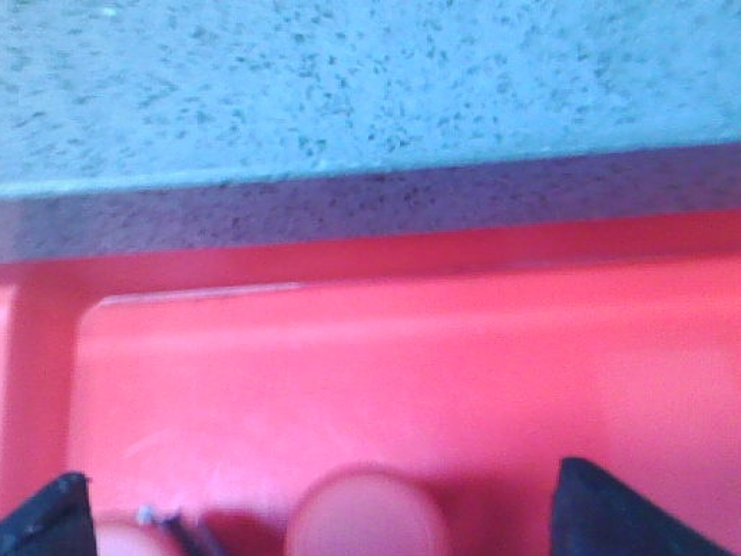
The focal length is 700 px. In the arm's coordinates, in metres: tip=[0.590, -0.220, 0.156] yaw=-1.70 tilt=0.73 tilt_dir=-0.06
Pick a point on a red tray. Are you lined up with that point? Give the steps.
Red tray: at (205, 380)
Going straight down, the gripper lands at: (349, 544)
Offset right in the picture ≈ -0.054 m
Offset up in the picture ≈ 0.064 m
Picture right, in the arm's axes = (cos(yaw), sin(yaw)) = (cos(-1.70), sin(-1.70)) = (-0.129, -0.992)
Picture up, in the arm's axes = (-sin(yaw), cos(yaw)) = (0.992, -0.129)
Move = offset right * picture right + offset up * picture up = -0.054 * (-0.129, -0.992) + 0.064 * (0.992, -0.129) = (0.070, 0.045) m
Goal = tip + move = (0.590, -0.220) + (0.070, 0.045) = (0.660, -0.175) m
Distance to move = sqrt(0.070^2 + 0.045^2) = 0.083 m
Lined up (within 0.02 m)? 0.083 >= 0.02, so no
